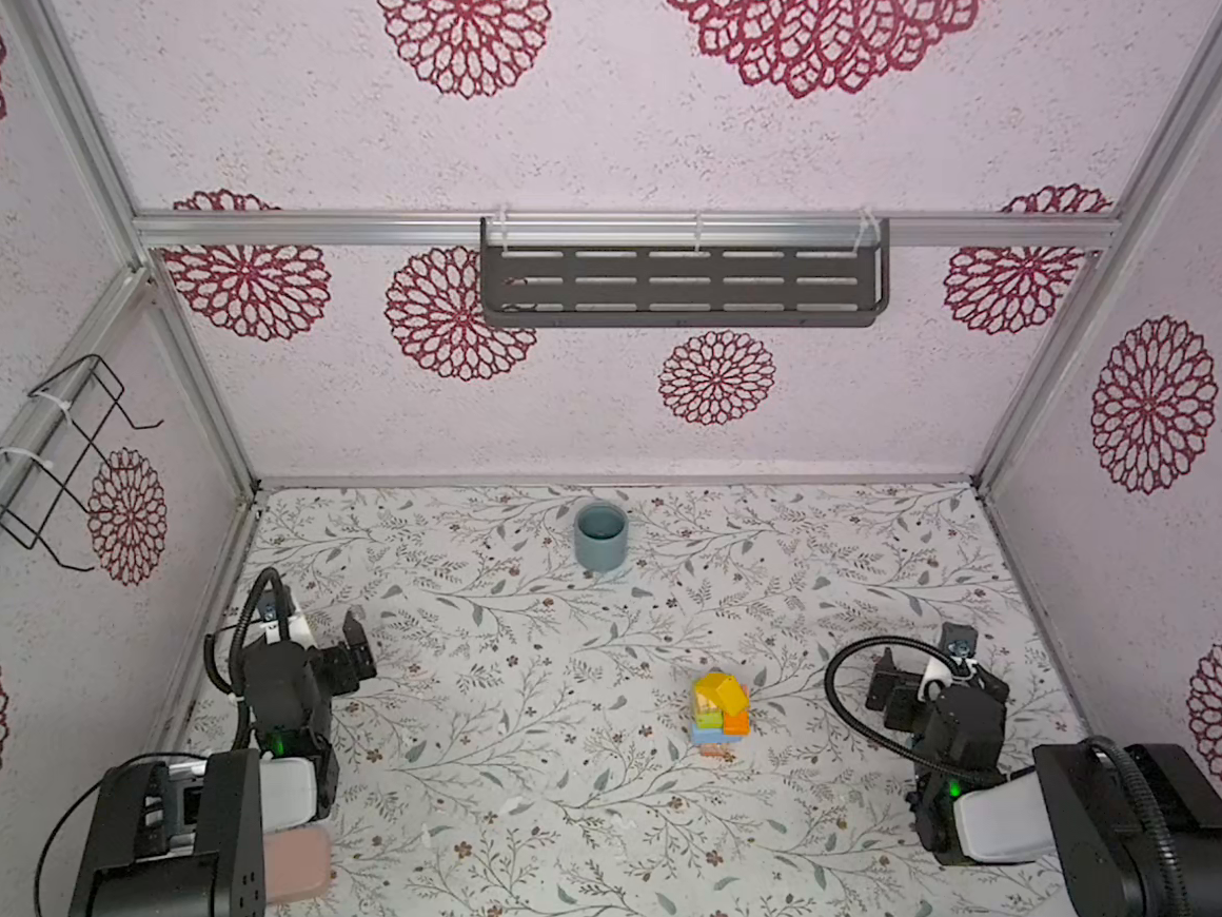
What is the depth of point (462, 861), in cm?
86.9
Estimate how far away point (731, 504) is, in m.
1.22
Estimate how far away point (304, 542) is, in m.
1.17
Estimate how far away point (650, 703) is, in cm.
99.4
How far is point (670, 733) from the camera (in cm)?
97.0
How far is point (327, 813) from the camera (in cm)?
72.6
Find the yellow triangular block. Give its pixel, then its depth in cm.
(723, 693), 88.3 cm
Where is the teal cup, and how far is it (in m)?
(600, 531), 1.116 m
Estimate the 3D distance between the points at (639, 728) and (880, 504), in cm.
54.9
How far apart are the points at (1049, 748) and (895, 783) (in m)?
0.42
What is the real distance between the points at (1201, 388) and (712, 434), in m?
0.60
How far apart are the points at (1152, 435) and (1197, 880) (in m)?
0.67
